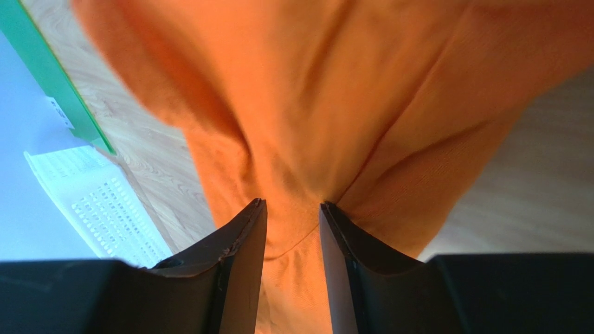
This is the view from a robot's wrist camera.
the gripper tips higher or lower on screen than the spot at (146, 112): Lower.
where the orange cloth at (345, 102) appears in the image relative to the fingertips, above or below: Above.
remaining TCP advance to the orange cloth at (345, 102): 1.3 centimeters.
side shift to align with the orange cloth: 2.1 centimeters to the right.
